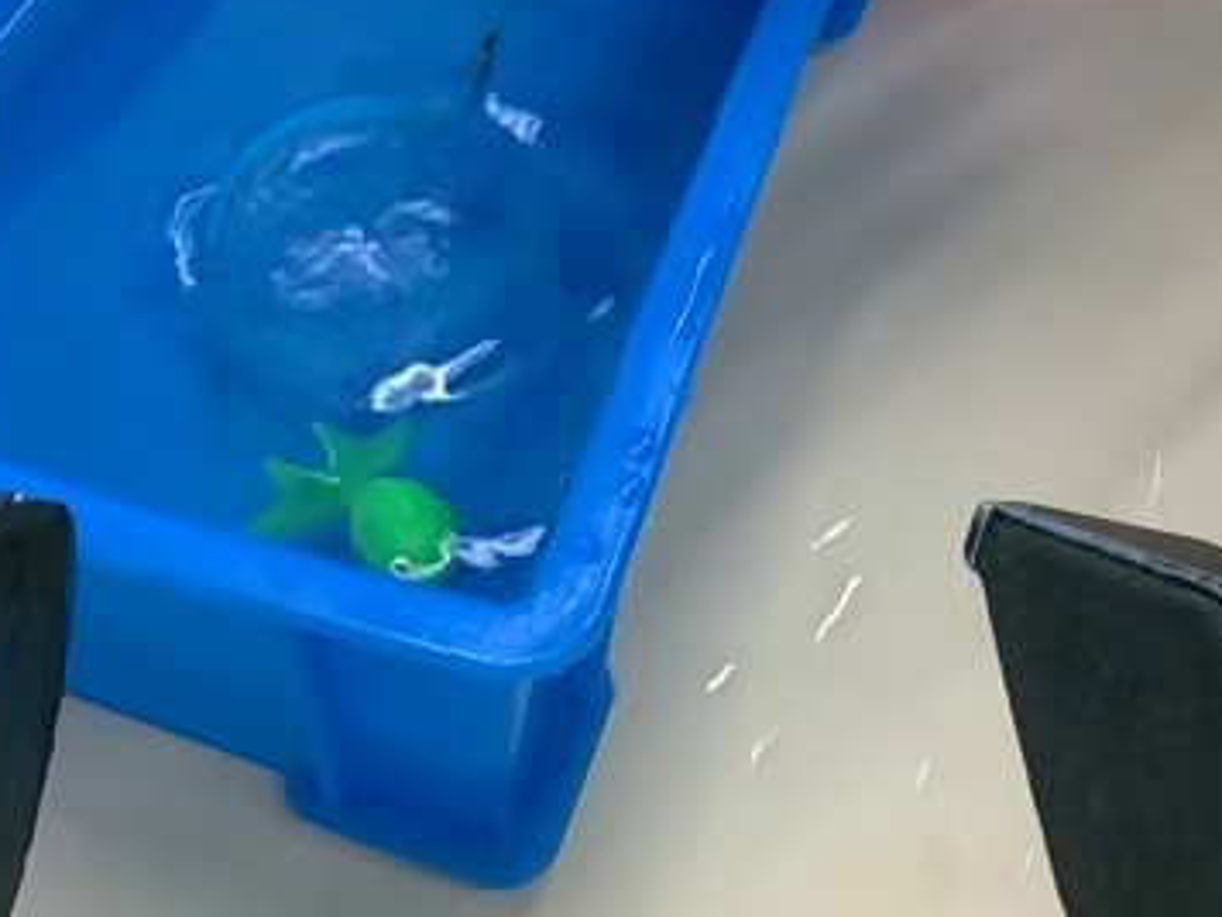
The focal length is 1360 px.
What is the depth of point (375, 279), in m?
0.276
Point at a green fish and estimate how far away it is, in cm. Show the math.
Position in the image: (399, 520)
Opposite edges: (278, 460), (454, 517)
Span in the image = √((454 − 278)² + (517 − 460)²) = 185 px
True span ≈ 3.5 cm
Depth = focal length × true span ÷ span in the image = 1360 × 3.5 ÷ 185 = 25.7 cm
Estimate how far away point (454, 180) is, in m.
0.292
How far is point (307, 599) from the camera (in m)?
0.170
